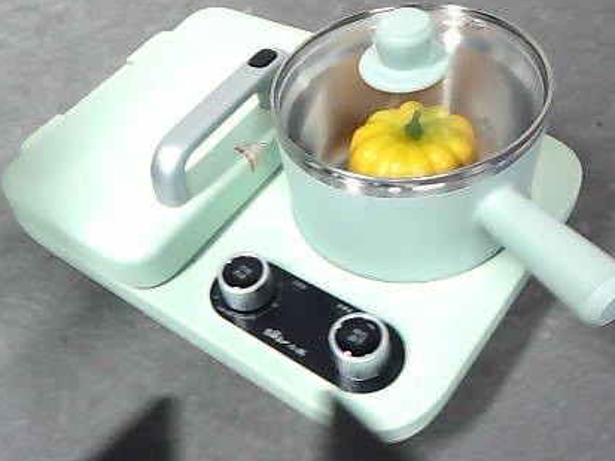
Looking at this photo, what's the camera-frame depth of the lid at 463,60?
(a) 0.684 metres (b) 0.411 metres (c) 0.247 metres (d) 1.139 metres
(b) 0.411 metres
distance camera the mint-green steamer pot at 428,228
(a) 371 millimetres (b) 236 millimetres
(a) 371 millimetres
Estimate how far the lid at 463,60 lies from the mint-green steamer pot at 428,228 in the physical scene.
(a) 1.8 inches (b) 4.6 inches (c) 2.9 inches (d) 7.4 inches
(b) 4.6 inches
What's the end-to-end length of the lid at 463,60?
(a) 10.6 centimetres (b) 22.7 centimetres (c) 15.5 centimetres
(c) 15.5 centimetres
